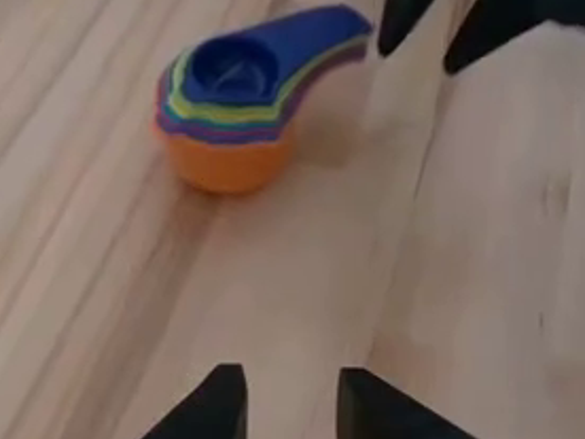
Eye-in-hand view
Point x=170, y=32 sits 511 mm from the camera.
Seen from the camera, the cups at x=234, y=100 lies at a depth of 380 mm.
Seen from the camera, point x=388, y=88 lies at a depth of 493 mm.
